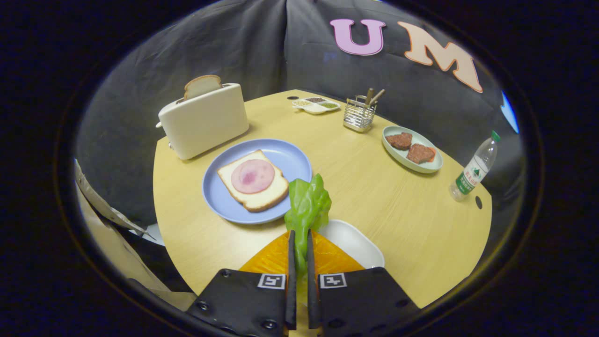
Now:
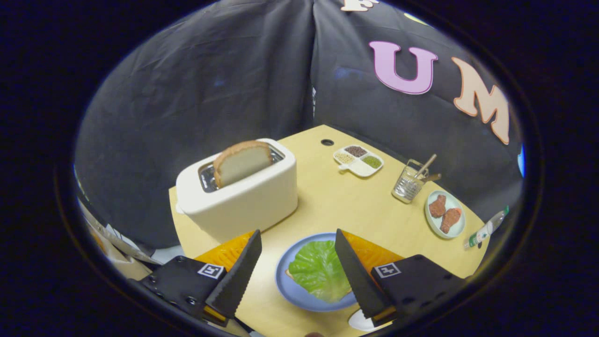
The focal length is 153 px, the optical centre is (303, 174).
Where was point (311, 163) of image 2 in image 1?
[271, 108]
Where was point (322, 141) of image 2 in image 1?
[288, 97]
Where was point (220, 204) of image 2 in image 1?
[181, 107]
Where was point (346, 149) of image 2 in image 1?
[307, 99]
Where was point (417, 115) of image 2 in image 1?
[374, 69]
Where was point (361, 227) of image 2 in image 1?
[303, 145]
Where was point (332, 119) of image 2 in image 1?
[303, 84]
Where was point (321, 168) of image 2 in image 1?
[280, 112]
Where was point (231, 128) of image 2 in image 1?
hidden
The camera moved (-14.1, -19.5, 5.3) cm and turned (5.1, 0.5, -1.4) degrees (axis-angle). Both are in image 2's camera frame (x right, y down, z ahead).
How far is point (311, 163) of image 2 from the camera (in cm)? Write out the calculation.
Same point in image 1: (271, 108)
Lens distortion: too large to triangulate
Depth by eye ~ 50.6 cm
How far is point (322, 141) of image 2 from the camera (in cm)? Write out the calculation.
Same point in image 1: (288, 97)
Lens distortion: too large to triangulate
Depth by eye ~ 61.5 cm
